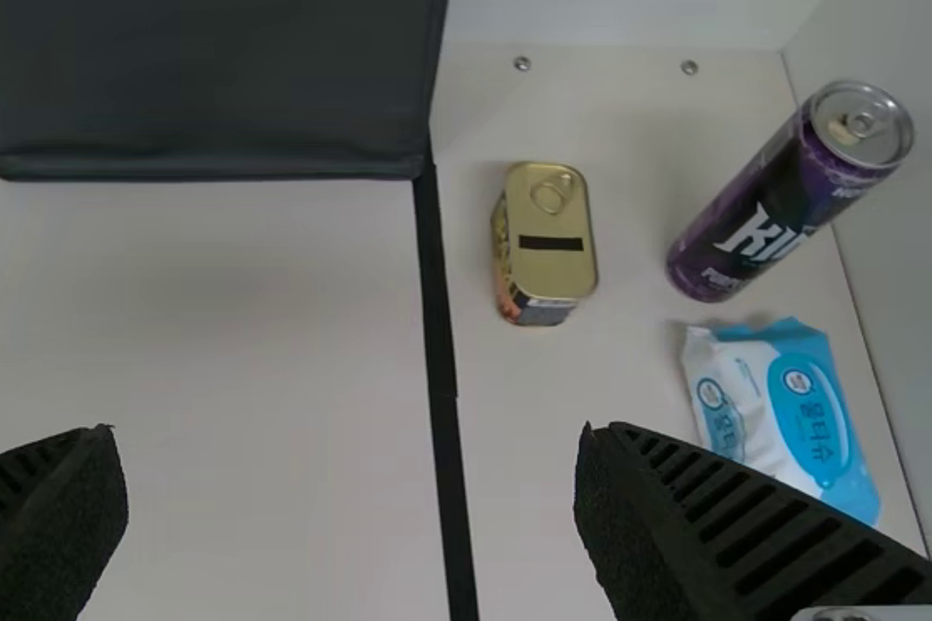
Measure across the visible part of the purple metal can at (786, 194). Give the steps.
Real size ≈ 5.5 cm
Edges: (751, 159), (820, 228)
Size in pixels = √((820 − 751)² + (228 − 159)²) = 98 px
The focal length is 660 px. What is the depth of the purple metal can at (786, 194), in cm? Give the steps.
Depth = focal length × real size / size in pixels = 660 × 5.5 / 98 = 37.0 cm
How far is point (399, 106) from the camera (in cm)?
41.8
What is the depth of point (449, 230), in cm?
47.1
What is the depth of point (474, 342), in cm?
44.6
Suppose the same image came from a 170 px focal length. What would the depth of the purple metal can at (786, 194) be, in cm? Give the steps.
Depth = focal length × real size / size in pixels = 170 × 5.5 / 98 = 9.5 cm
